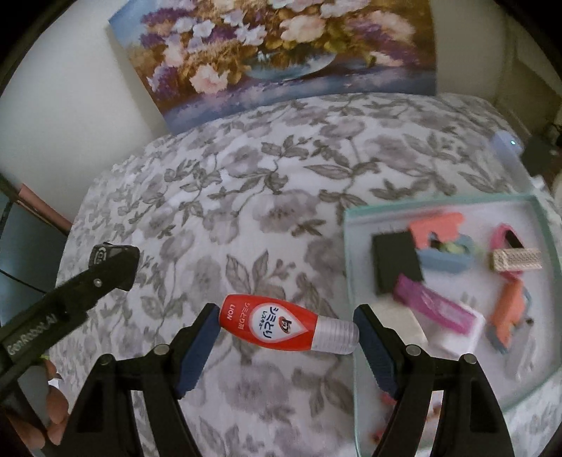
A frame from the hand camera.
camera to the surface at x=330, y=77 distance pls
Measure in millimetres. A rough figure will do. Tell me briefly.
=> About 294 millimetres from the camera.
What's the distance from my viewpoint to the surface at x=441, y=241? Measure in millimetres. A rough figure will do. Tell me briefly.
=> Estimated at 163 millimetres.
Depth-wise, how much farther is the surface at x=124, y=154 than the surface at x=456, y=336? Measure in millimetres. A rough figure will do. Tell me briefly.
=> Approximately 395 millimetres.
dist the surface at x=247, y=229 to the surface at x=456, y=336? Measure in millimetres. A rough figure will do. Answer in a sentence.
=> My estimate is 241 millimetres.
